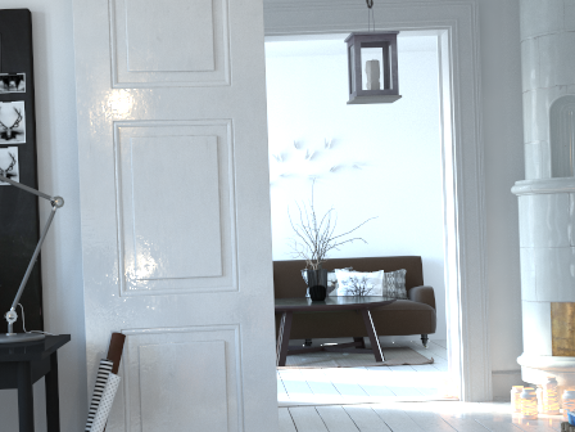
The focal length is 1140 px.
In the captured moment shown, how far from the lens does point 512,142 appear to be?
722 centimetres

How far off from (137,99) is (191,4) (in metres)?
0.38

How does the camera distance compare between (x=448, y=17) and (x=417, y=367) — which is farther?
(x=417, y=367)

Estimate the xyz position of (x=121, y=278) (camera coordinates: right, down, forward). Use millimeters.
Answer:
(-574, 215, 3897)

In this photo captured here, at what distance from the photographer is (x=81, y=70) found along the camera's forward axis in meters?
3.88

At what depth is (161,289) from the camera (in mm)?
3928

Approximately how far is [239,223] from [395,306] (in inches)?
251

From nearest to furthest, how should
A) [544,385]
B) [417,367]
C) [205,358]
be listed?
[205,358], [544,385], [417,367]

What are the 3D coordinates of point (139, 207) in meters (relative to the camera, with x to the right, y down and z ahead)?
(-0.51, -0.03, 3.92)

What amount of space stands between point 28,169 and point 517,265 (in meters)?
4.02

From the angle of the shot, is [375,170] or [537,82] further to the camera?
[375,170]

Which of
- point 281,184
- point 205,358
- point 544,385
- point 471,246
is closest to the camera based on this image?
point 205,358

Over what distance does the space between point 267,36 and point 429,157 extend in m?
4.37

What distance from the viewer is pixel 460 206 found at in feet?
23.5

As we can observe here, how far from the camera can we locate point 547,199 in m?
6.70

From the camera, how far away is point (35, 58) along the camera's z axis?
4.05m

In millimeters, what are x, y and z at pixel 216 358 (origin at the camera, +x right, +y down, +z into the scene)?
(-250, 496, 3959)

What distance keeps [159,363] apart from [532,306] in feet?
11.3

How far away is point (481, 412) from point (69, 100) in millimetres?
3610

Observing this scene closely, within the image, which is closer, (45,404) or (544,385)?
(45,404)

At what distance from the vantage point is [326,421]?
6539 millimetres

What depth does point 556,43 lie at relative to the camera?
672 centimetres

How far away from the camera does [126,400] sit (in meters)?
3.89
